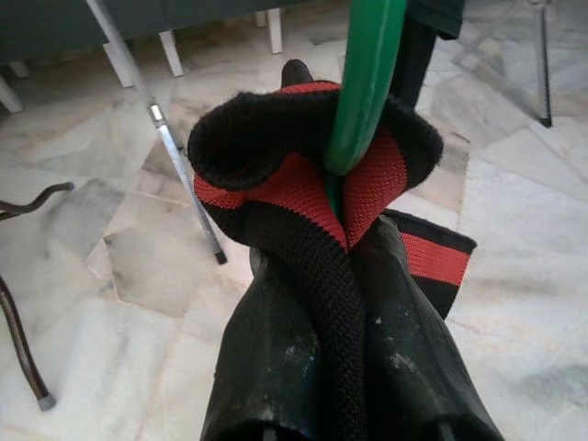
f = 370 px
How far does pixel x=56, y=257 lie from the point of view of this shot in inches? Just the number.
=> 37.1
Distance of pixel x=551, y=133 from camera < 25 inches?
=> no
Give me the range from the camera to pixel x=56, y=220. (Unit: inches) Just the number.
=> 39.9
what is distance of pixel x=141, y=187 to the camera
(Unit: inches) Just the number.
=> 42.1
